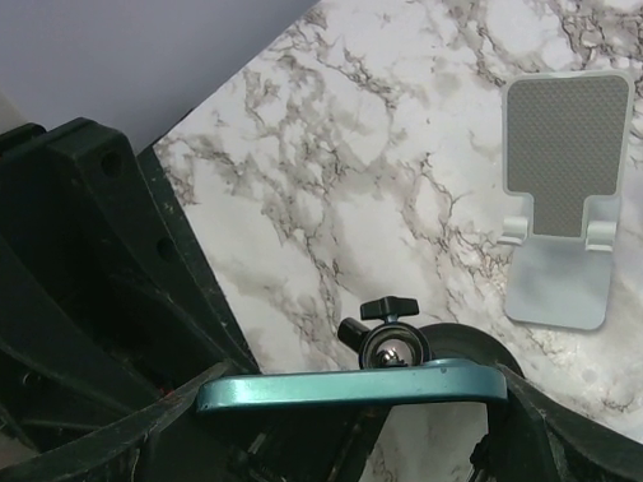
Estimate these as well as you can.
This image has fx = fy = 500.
(1) Straight-line distance, gripper fingertips to the phone seen at (x=353, y=387)? I need it in millimetres. Roughly is fine.
Solution: About 37 millimeters straight-line.
